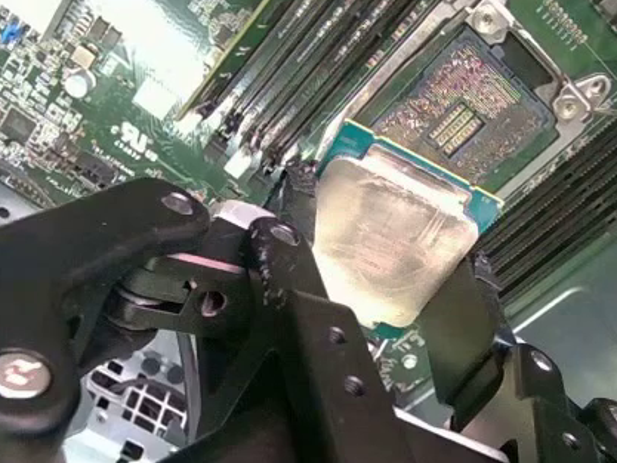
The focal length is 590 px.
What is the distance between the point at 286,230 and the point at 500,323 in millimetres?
53

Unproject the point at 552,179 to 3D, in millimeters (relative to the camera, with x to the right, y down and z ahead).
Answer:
(99, -21, 235)

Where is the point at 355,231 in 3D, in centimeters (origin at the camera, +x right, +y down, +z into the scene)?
(1.2, 0.0, 14.6)

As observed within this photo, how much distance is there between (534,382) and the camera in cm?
10.7

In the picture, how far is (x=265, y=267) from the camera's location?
4.02 inches

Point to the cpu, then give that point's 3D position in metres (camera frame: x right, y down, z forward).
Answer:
[395, 215], at (0.021, -0.004, 0.142)

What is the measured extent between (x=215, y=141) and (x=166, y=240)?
130 mm

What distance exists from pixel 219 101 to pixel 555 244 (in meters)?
0.15

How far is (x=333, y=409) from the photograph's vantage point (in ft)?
0.23

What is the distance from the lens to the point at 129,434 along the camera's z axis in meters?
0.22

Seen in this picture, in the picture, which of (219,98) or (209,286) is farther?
(219,98)

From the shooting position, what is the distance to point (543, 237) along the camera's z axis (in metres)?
0.25

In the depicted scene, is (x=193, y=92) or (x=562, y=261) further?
(x=562, y=261)

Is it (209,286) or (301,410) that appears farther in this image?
(209,286)

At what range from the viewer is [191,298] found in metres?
0.10

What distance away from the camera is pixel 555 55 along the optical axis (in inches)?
8.38

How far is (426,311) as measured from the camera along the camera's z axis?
0.15m

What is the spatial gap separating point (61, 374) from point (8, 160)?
21.5 cm
